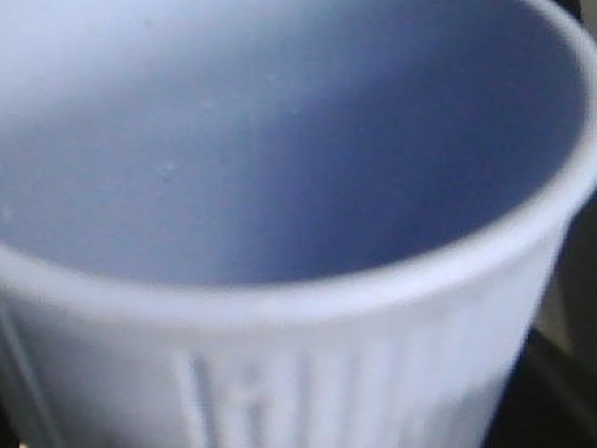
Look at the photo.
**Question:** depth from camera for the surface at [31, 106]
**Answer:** approximately 105 millimetres

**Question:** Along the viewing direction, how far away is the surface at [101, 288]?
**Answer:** approximately 61 millimetres

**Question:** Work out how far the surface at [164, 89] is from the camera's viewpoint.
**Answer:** approximately 117 millimetres

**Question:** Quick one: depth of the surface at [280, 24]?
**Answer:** approximately 114 millimetres

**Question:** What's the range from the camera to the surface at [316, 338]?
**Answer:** approximately 61 millimetres

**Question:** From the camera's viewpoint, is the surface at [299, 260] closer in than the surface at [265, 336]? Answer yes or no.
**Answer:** no

